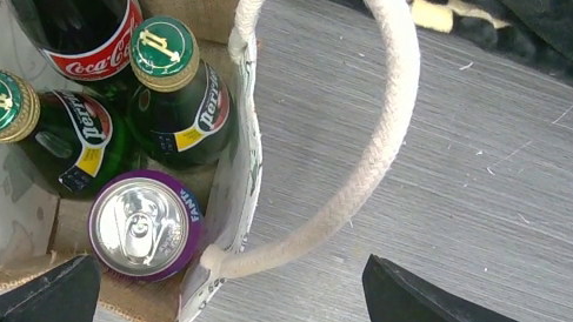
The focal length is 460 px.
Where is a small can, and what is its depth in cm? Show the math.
Pixel: (146, 217)
Edge pixels: (88, 225), (201, 225)
Span in the image = 201 - 88 = 113 px
True span ≈ 6.2 cm
Distance from the camera = focal length · true span / span in the image = 460 · 6.2 / 113 = 25.2 cm
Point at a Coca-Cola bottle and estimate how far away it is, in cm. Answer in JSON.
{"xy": [73, 1], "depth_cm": 19.1}
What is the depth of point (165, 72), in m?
0.18
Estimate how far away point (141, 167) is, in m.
0.32
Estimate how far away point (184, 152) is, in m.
0.27
